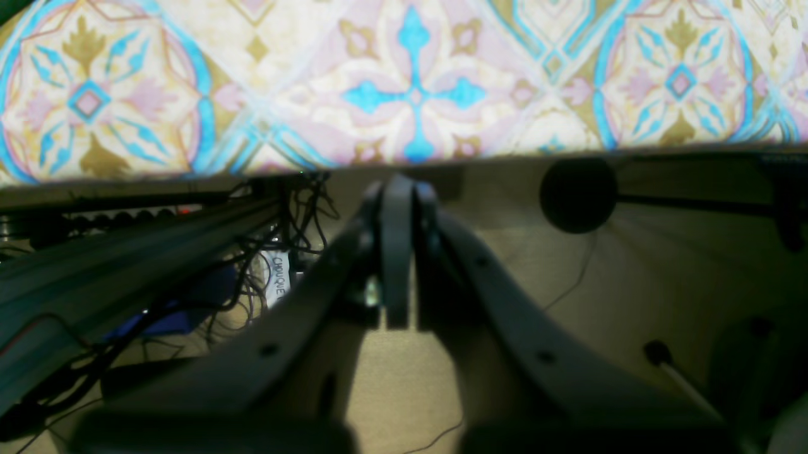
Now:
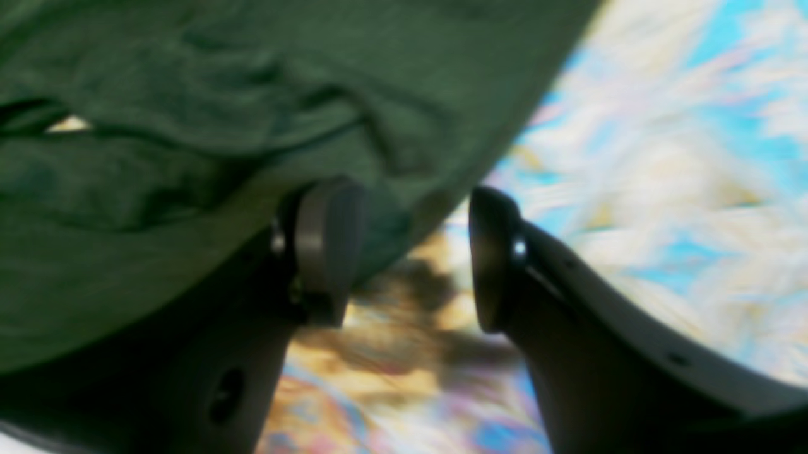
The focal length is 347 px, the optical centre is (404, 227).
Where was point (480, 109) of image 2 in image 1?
out of view
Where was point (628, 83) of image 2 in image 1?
out of view
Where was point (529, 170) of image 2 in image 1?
out of view
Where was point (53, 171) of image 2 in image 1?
out of view
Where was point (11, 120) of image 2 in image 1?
out of view
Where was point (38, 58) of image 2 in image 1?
out of view
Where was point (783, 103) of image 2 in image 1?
out of view
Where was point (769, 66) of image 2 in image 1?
out of view
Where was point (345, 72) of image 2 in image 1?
out of view
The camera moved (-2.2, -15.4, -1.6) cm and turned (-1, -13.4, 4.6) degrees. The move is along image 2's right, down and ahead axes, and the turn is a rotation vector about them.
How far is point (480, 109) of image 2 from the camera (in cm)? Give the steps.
In image 1: out of view, so can't triangulate
Depth by eye ≈ 12.5 cm
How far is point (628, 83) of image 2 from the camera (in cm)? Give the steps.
In image 1: out of view, so can't triangulate
Depth by eye ≈ 13.2 cm
